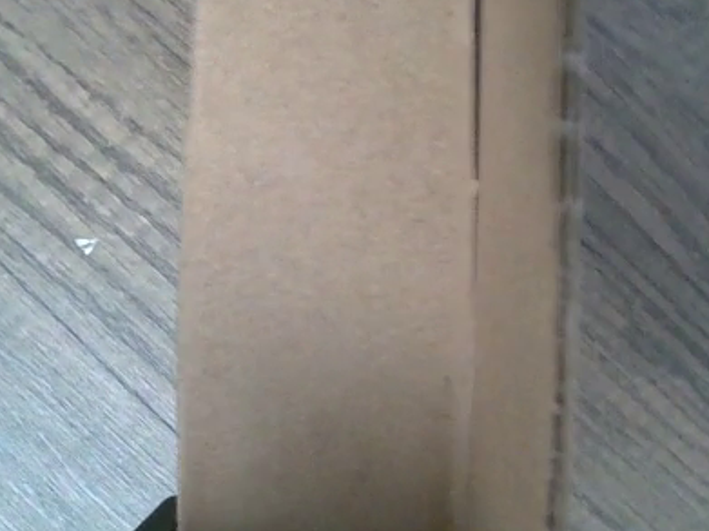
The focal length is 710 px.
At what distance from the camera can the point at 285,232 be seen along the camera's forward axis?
8.6cm

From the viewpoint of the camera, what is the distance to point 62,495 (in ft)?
0.67

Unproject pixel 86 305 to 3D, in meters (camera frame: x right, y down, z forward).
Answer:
(-0.080, 0.012, 0.206)

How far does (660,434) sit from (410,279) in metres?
0.16

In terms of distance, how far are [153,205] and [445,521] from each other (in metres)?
0.15

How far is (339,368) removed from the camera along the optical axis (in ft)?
0.28

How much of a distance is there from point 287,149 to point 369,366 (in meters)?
0.03

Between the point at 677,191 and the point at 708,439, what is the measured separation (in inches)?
2.92

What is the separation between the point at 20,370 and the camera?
8.06 inches

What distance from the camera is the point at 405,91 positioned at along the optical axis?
8.7 centimetres

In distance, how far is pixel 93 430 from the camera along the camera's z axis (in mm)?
205

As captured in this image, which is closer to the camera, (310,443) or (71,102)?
(310,443)

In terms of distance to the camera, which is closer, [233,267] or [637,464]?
[233,267]

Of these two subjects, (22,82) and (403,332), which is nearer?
(403,332)

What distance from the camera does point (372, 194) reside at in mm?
87

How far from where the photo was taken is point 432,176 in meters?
0.09

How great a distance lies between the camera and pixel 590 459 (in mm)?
212

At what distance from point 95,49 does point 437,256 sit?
163 mm

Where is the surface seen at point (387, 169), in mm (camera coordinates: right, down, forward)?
(4, -12, 87)

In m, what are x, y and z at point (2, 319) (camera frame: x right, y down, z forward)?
(-0.106, 0.016, 0.205)

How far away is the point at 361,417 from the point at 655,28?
0.18 metres
